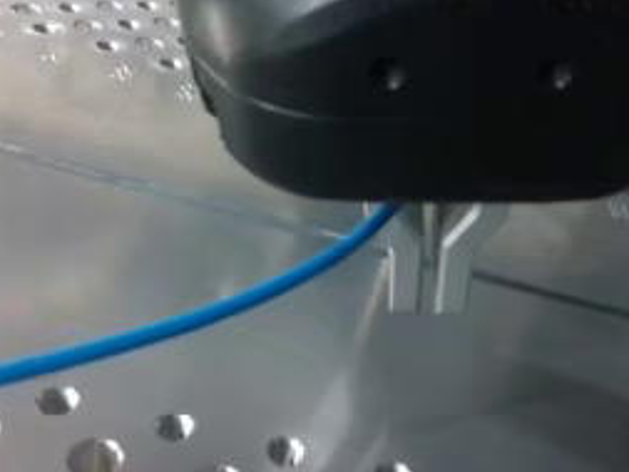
Pixel (334, 383) sits 15.0 cm from the camera.
Pixel (456, 113) sits 8.2 cm from the camera.
Pixel (359, 428) sits 14.2 cm from the camera.
Pixel (249, 177) sits 20.4 cm from the camera.
Pixel (150, 448) sits 12.9 cm from the camera.
Pixel (247, 199) sits 19.5 cm from the camera.
